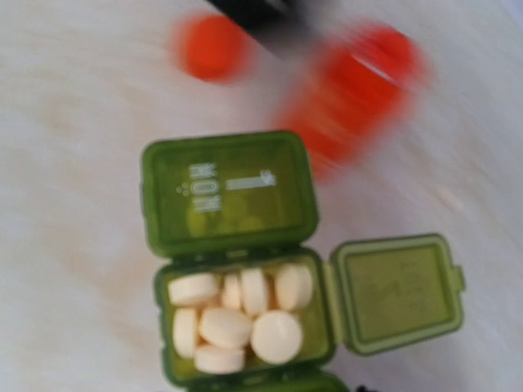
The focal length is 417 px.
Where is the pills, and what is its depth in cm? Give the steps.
Position in the image: (238, 314)
Endpoints: (198, 323), (250, 332)
Span in the image = √((250 - 198)² + (332 - 323)²) = 53 px
Actual span ≈ 1.2 cm
Depth = focal length × actual span / span in the image = 417 × 1.2 / 53 = 9.4 cm
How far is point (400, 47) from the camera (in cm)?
19.2
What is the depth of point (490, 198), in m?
0.315
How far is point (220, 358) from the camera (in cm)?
8.6
